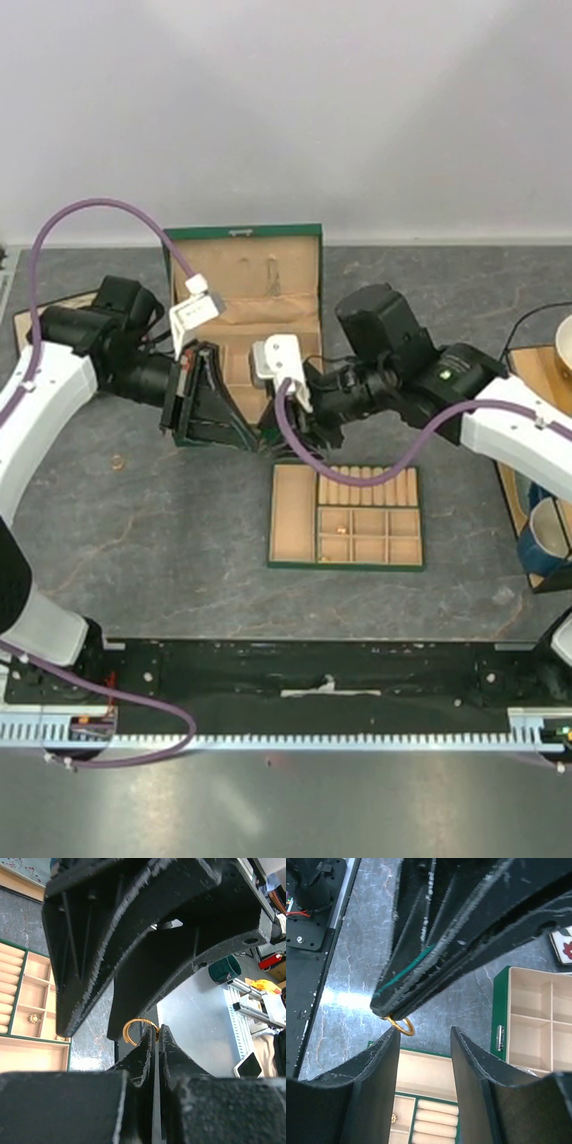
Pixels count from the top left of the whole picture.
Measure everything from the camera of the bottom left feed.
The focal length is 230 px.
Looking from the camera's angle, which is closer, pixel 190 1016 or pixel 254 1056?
pixel 190 1016

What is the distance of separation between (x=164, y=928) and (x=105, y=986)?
0.187 feet

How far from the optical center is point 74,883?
109 mm

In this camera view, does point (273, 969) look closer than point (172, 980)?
No

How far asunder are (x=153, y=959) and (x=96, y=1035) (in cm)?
31.3

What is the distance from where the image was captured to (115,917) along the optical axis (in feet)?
0.308

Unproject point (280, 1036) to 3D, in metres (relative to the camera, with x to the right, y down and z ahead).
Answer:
(0.646, 0.167, 1.049)

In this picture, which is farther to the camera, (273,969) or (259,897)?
(273,969)

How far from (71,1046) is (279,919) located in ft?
12.028

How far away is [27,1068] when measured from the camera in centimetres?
33.8

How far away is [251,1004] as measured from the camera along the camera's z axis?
94.3cm

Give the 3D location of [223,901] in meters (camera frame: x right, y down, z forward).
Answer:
(0.039, -0.049, 0.111)

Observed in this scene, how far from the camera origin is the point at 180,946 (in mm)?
136

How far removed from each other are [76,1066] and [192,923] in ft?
1.070

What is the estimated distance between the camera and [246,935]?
0.378 ft

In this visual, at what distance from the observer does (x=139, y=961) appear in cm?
15.8

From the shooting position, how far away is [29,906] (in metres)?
0.452

